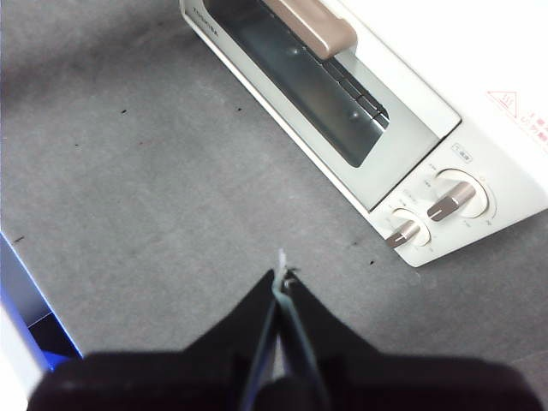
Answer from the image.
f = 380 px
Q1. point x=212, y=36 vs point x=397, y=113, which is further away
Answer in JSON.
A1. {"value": "point x=212, y=36"}

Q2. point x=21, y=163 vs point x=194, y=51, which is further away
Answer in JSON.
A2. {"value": "point x=194, y=51"}

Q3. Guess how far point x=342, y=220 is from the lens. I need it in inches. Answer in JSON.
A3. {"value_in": 15.5}

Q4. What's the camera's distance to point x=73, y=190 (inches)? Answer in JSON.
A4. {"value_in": 14.5}

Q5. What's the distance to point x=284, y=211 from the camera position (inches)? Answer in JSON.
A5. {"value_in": 15.3}

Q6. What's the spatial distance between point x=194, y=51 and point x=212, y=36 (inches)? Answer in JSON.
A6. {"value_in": 1.8}

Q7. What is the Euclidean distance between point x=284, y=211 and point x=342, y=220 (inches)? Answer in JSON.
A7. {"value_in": 2.4}

